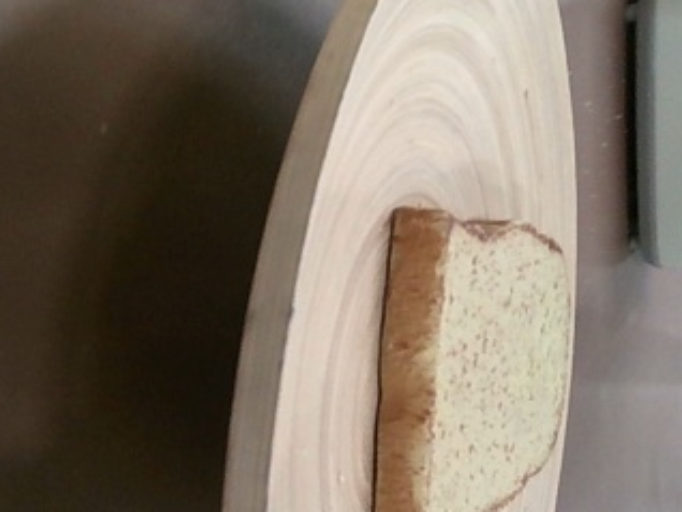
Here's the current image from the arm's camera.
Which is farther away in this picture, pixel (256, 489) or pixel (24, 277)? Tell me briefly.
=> That's pixel (24, 277).
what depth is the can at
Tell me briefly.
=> This image doesn't seem to have a can in it.
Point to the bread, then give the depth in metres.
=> (472, 382), 0.266 meters
